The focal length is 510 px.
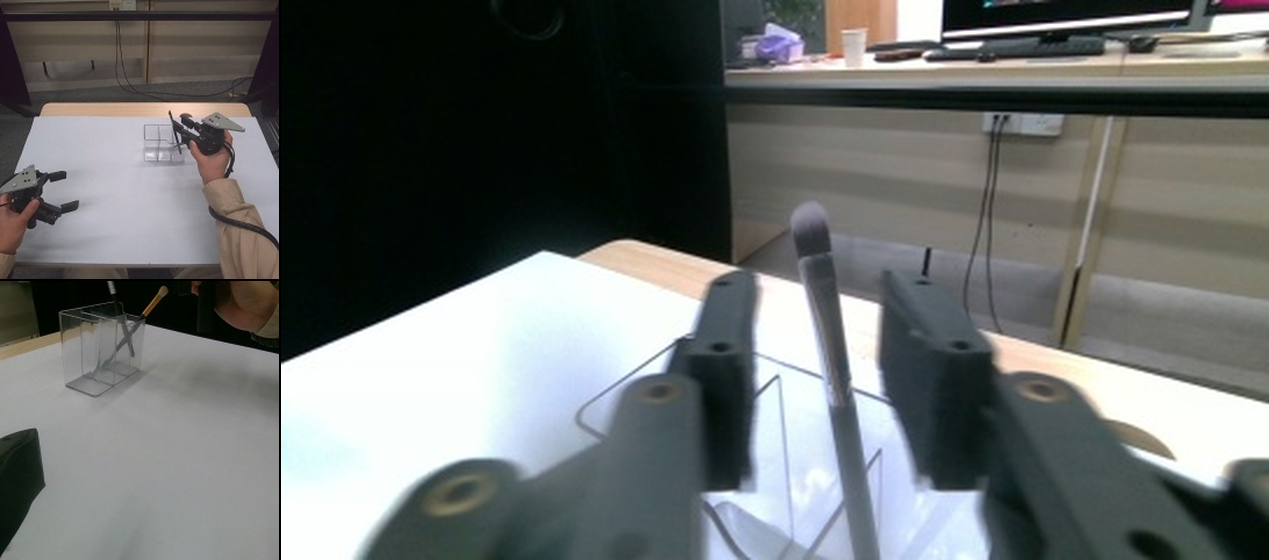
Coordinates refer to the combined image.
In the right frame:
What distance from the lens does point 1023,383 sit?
71 millimetres

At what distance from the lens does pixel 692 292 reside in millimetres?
492

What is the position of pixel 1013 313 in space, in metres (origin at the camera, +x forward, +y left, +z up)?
(1.542, -0.732, -0.107)

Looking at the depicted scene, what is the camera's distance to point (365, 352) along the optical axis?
15.83 inches

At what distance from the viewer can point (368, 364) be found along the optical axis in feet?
1.265

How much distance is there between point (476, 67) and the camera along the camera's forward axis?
48.02 inches

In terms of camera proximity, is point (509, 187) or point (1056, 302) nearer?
point (509, 187)

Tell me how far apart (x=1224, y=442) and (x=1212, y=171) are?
107.2 centimetres

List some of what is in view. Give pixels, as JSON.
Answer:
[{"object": "brush", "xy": [829, 351]}]

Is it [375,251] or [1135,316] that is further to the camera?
[1135,316]

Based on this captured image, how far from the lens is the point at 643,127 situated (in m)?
1.414

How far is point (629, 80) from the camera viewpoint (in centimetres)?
140.3

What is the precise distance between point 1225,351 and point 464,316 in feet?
5.675

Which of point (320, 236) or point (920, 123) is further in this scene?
point (920, 123)

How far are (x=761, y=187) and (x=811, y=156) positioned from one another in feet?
0.771

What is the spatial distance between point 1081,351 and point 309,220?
1838 mm

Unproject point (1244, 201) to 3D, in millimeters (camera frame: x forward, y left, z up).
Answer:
(1045, -977, 160)

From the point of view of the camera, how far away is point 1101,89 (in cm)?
79.5
